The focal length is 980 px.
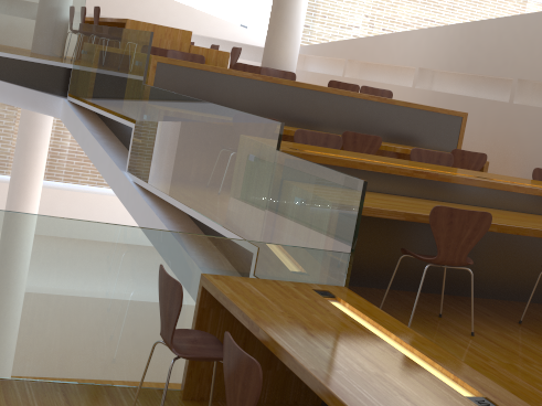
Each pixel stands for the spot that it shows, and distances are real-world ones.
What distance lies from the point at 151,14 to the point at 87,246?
36.8ft

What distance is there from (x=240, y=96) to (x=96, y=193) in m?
7.39

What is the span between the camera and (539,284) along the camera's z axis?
6650 millimetres

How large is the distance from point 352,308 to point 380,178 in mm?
1785

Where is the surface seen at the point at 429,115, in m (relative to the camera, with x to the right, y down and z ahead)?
(1.54, -0.85, 9.38)

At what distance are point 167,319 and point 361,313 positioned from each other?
890 millimetres

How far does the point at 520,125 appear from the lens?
9.94 m

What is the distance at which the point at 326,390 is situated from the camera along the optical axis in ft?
10.7

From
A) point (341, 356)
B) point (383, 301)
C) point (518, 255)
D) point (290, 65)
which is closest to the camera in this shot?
point (341, 356)

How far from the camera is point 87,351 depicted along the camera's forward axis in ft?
15.3

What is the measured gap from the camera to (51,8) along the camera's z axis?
10.5 meters

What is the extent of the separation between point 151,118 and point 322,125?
5.73ft

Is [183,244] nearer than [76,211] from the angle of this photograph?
Yes

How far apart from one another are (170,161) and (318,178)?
2.42 m

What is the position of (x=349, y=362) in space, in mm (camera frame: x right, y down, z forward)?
(287, 581, 3596)

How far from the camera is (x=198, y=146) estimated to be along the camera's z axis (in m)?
7.04

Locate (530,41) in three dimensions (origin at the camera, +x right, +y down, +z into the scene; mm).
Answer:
(2687, -1674, 9938)

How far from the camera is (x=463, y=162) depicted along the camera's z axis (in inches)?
348

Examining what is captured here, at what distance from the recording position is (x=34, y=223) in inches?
178

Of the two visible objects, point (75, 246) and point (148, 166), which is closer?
point (75, 246)

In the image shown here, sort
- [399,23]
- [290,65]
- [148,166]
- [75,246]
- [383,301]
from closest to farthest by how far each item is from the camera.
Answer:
[75,246] → [383,301] → [148,166] → [290,65] → [399,23]

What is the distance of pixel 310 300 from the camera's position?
4.50m

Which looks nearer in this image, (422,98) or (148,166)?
(148,166)
